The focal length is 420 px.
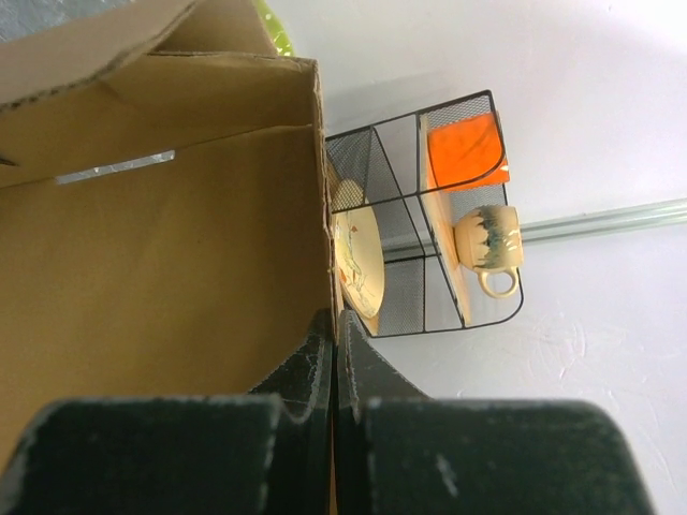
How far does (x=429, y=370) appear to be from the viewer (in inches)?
25.95

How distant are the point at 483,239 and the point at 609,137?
25.0 centimetres

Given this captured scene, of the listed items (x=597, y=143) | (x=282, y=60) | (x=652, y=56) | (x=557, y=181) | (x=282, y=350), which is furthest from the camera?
(x=557, y=181)

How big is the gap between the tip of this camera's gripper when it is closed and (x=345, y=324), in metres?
0.025

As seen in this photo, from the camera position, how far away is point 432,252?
30.63 inches

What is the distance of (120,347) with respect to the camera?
0.563 feet

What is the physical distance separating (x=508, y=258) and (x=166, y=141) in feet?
1.679

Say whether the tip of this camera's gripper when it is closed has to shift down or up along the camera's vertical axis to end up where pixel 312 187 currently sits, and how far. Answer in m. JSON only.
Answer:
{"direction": "up", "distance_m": 0.050}

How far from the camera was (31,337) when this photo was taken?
174 mm

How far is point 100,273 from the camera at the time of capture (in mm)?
177

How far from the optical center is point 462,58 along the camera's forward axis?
1.824 feet

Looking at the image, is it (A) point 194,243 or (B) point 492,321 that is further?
(B) point 492,321

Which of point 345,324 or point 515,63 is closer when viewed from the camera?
point 345,324

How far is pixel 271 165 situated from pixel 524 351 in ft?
1.870

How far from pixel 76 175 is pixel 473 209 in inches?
21.17

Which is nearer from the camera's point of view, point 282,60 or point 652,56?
point 282,60

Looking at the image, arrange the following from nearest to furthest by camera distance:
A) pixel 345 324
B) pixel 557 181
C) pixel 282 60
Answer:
pixel 345 324
pixel 282 60
pixel 557 181

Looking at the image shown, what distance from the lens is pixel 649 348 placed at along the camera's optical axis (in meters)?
0.566

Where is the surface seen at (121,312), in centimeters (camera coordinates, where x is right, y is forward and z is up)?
(-9.2, 17.4, -2.3)

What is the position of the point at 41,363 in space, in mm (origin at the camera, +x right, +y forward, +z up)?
(-125, 173, -44)

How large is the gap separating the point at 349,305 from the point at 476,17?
40.1 cm

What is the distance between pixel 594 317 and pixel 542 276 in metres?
0.103

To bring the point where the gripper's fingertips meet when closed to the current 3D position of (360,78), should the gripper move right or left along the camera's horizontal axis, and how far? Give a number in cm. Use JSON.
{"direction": "right", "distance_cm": 2.8}

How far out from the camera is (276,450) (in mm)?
35

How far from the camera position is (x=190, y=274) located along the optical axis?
0.176 meters

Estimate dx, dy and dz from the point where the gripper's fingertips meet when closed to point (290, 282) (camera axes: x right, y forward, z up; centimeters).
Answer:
(-1.9, 2.3, 1.1)

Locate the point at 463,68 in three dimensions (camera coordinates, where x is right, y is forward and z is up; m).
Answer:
(0.165, 0.565, 0.258)
